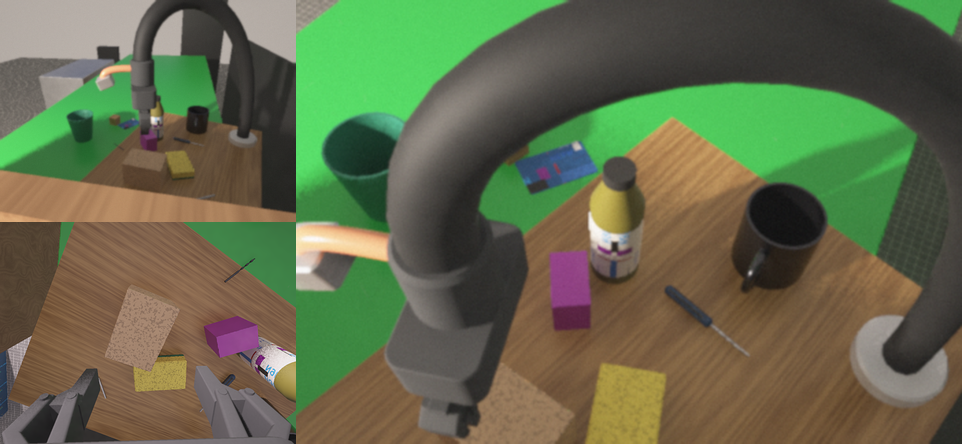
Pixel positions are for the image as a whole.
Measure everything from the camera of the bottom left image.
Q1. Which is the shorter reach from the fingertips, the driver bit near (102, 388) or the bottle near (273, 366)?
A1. bottle

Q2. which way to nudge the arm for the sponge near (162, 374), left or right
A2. right

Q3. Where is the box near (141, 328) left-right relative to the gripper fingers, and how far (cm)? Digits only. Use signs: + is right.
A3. -0.6

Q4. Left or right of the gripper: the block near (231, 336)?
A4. right

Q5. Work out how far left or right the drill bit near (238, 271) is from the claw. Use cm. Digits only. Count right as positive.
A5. +14.6

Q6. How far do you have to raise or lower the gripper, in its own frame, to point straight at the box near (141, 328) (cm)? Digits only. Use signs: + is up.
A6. +0.6

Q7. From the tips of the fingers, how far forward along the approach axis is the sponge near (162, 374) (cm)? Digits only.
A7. 13.8

